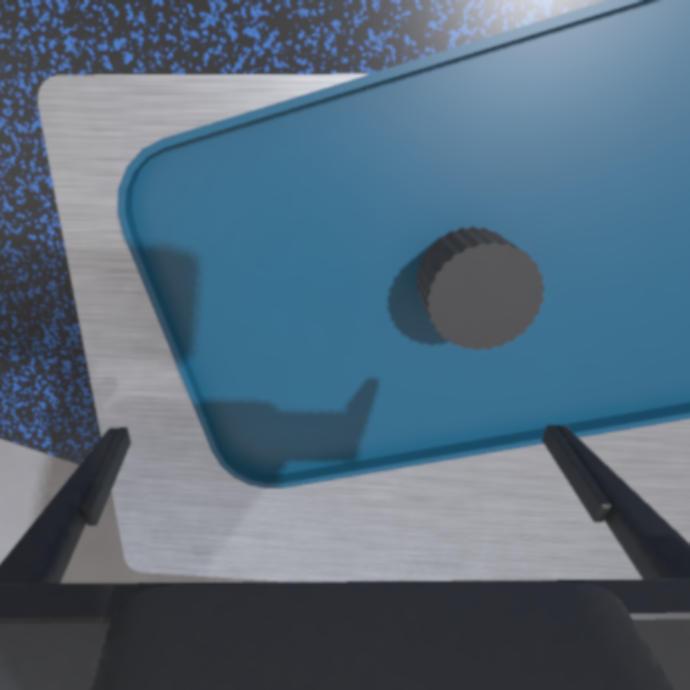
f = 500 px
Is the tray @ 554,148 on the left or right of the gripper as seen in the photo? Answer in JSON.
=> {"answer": "right"}
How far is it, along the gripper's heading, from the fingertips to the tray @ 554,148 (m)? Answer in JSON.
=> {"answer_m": 0.091}
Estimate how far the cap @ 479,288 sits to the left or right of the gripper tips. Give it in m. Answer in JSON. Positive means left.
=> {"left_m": -0.052}
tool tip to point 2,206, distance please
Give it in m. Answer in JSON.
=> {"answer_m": 0.168}
